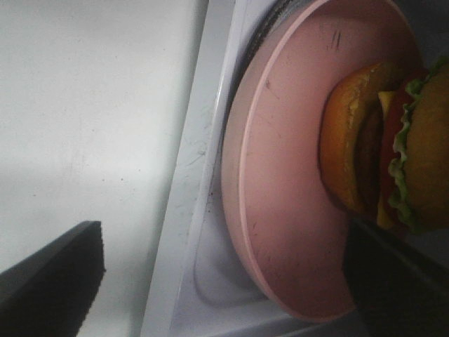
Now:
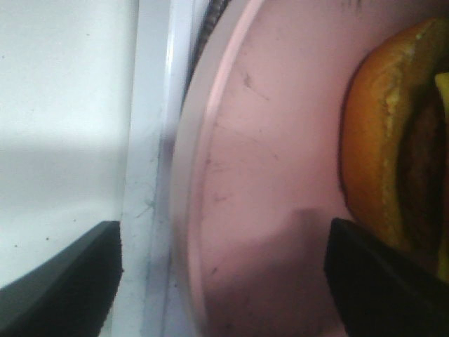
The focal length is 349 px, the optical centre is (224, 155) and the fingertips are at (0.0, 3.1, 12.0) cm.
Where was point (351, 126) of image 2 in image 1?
[328, 122]
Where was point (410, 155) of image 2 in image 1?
[362, 141]
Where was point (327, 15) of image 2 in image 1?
[317, 52]
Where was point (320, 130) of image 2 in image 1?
[307, 123]
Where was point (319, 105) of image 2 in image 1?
[307, 106]
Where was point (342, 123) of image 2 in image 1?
[322, 122]
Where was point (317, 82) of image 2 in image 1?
[307, 91]
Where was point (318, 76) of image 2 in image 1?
[308, 87]
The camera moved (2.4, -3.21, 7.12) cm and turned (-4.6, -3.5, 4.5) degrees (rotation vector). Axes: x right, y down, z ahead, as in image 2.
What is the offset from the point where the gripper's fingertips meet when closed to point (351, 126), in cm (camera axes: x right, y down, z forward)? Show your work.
Same point in image 1: (328, 122)
Lens distortion: small
Corrected for the turn = (328, 122) rotated by (4.6, 3.5, -4.5) degrees = (349, 83)
Disparity in y = 83 - 126 = -43 px
Pixels from centre = 83 - 155 = -72 px
Depth = (focal length * move down - pixels from centre * move ahead) / disparity = (349 * (-3.21) - (-72) * 7.12) / (-43) = (-1120.29 - (-512.64)) / (-43) = -607.65 / (-43) = 14.1 cm
Right of the camera = (x - centre x) * depth / focal length = (351 - 224) * 14.1 / 349 = 5.1 cm
Down from the camera = (y - centre y) * depth / focal length = (126 - 155) * 14.1 / 349 = -1.2 cm
From the fingertips = (right, down, depth) - fingertips = (5.1, -1.2, 14.1) - (0.0, 3.1, 12.0) = (5.1, -4.3, 2.1) cm
Between the fingers? no
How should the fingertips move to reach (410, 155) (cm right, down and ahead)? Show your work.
Same point in image 1: (362, 141)
Lens distortion: small
Corrected for the turn = (362, 141) rotated by (4.6, 3.5, -4.5) degrees = (386, 100)
Disparity in y = 100 - 155 = -55 px
Pixels from centre = 100 - 155 = -55 px
Depth = (focal length * move down - pixels from centre * move ahead) / disparity = (349 * (-3.21) - (-55) * 7.12) / (-55) = (-1120.29 - (-391.6)) / (-55) = -728.69 / (-55) = 13.2 cm
Right of the camera = (x - centre x) * depth / focal length = (410 - 224) * 13.2 / 349 = 7.0 cm
Down from the camera = (y - centre y) * depth / focal length = (155 - 155) * 13.2 / 349 = 0.0 cm
From the fingertips = (right, down, depth) - fingertips = (7.0, 0.0, 13.2) - (0.0, 3.1, 12.0) = (7.0, -3.1, 1.2) cm
Between the fingers? no
